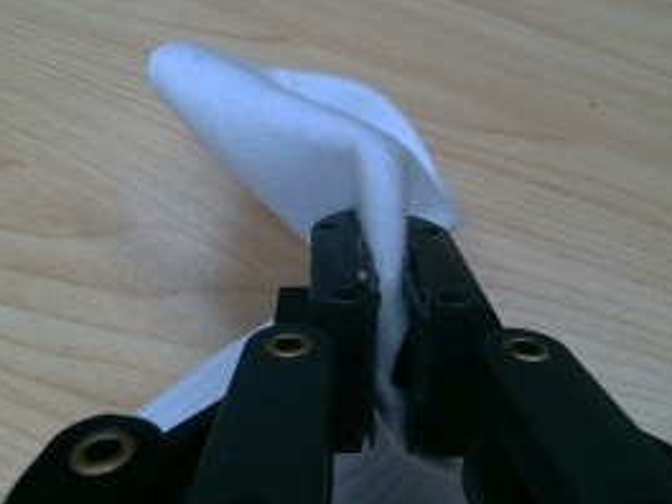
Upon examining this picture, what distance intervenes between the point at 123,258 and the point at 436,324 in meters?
0.117

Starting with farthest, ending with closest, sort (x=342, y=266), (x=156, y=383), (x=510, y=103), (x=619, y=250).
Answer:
(x=510, y=103), (x=619, y=250), (x=156, y=383), (x=342, y=266)

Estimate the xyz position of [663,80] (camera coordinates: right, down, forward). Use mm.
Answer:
(127, -67, 213)

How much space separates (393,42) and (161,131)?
9.7 centimetres

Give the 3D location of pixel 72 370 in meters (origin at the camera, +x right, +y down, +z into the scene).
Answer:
(-0.071, 0.032, 0.148)

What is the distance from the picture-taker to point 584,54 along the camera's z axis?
219mm

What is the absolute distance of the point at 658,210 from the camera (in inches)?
7.16

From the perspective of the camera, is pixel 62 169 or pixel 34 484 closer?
pixel 34 484

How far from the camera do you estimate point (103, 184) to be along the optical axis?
0.178 metres

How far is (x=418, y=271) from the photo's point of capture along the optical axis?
0.090 meters

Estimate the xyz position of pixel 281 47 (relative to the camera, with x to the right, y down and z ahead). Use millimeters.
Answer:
(-21, -80, 215)

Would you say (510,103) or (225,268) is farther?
(510,103)

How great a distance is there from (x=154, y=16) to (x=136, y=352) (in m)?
0.143

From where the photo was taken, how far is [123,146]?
0.613 ft

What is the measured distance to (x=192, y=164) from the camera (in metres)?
0.184

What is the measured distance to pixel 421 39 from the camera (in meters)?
0.220

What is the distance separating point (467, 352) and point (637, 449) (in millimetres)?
27

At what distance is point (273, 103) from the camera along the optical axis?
12.8 cm

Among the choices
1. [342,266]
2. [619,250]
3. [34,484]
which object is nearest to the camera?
[34,484]

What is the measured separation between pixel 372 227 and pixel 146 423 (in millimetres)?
55

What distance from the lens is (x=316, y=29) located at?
22.1 cm

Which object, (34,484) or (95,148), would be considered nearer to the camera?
(34,484)

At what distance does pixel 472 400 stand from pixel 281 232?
0.335ft
